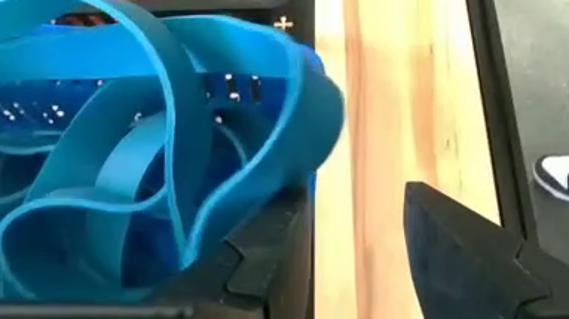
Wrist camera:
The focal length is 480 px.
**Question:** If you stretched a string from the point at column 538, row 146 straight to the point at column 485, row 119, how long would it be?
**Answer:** 94.0 cm

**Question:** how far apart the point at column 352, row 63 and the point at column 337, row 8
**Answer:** 4.6 cm

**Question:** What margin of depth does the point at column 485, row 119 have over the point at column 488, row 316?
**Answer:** 25.8 cm

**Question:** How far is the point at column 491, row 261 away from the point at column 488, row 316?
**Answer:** 0.7 cm

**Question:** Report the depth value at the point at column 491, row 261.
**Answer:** 6.7 cm

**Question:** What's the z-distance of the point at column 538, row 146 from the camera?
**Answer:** 113.3 cm

